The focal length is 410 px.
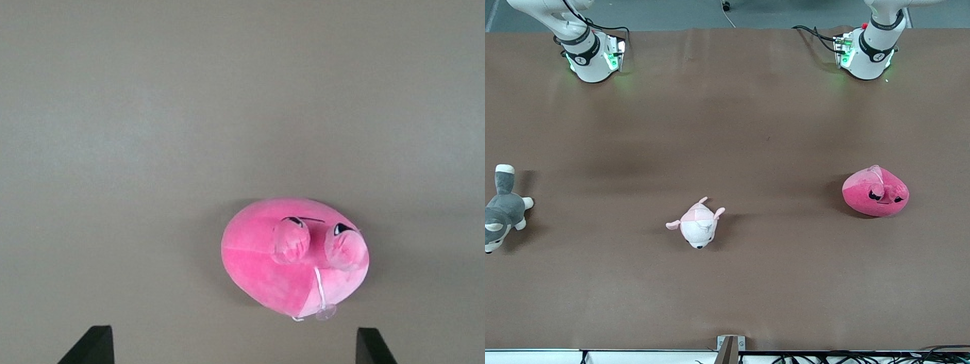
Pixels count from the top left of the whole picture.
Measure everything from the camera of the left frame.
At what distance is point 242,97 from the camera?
1.962 feet

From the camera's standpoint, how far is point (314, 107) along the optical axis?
596 millimetres

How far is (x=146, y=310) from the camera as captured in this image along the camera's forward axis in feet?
2.00

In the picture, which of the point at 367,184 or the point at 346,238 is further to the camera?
the point at 367,184

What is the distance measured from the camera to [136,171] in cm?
60.4

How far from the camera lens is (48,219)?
0.61m

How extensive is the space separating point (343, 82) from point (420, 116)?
0.409ft

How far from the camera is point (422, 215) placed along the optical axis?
1.958 ft

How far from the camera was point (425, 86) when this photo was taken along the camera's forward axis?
1.942 ft

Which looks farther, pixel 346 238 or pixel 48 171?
pixel 48 171

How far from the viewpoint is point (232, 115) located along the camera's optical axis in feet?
1.96

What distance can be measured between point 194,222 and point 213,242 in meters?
0.04

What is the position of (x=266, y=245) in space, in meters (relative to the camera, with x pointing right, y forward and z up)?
(0.028, 0.471, -0.073)

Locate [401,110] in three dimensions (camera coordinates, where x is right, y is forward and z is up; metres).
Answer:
(0.232, 0.594, 0.105)

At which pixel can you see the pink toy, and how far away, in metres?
[295,255], 0.418 metres

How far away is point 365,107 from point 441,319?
340 mm

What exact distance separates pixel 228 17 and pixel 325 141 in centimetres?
22.6
